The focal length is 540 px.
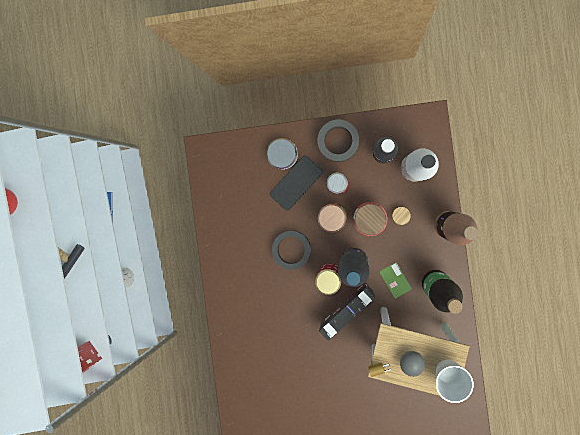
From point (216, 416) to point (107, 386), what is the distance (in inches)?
27.73

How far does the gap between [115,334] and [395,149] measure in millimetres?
1156

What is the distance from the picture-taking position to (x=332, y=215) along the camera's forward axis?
1.380 meters

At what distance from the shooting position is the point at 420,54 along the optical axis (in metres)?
2.027

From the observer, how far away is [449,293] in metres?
1.229

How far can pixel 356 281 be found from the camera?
46.83 inches

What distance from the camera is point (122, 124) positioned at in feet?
7.194

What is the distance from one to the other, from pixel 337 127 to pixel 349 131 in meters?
0.045

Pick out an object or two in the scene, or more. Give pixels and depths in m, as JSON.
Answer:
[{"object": "can", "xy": [332, 217], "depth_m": 1.380}, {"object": "box", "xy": [347, 311], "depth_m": 1.406}]

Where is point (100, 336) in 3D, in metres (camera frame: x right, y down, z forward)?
(-0.572, 0.360, 1.680)

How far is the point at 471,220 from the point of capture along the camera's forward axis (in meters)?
1.246

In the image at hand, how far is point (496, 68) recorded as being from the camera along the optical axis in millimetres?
1993

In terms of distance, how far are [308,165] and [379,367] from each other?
1.862ft

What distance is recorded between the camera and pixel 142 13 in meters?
2.161

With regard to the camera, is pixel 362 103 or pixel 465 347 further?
pixel 362 103

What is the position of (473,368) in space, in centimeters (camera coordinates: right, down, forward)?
(50.3, 41.2, 146.0)

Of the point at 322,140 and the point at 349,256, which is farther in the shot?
the point at 322,140
